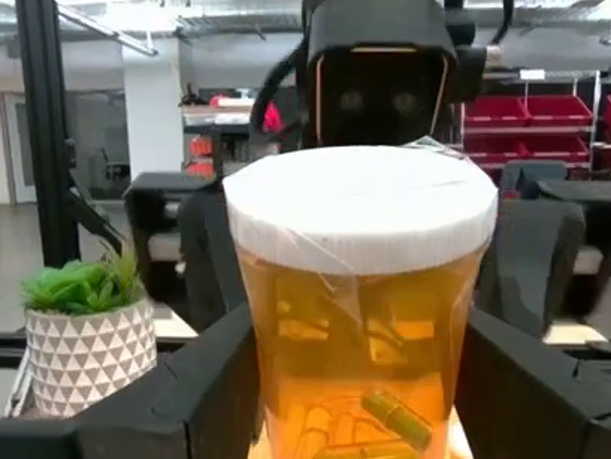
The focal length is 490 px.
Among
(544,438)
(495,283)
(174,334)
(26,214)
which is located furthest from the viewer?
(26,214)

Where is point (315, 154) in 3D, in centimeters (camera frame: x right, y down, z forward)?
(0.2, -1.4, 9.2)

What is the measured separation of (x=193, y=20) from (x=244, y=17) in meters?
0.512

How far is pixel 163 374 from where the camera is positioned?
0.070 meters

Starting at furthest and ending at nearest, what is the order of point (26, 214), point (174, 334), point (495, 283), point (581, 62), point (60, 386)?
1. point (26, 214)
2. point (581, 62)
3. point (174, 334)
4. point (60, 386)
5. point (495, 283)

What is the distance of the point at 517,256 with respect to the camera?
0.153 metres

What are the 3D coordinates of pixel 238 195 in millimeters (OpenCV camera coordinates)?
(-10, -5, 74)

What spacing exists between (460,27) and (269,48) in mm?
5130

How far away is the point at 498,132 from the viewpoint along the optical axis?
3820 mm

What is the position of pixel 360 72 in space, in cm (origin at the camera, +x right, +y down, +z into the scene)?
(1.9, -5.4, 16.6)

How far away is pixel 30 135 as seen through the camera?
569 mm

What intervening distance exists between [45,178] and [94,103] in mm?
4866

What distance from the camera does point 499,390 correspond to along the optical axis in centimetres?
7.8

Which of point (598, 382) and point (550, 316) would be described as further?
point (550, 316)

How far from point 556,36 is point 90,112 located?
4666 millimetres

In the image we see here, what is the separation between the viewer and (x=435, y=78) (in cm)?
16.7

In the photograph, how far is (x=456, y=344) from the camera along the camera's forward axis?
82 millimetres

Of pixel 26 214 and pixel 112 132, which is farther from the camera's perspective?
pixel 26 214

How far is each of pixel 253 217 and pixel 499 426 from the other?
53mm

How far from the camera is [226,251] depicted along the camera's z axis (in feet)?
0.505

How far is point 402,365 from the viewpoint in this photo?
7.6 cm

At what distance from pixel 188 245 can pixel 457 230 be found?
4.51 inches

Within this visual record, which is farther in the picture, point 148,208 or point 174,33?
point 174,33
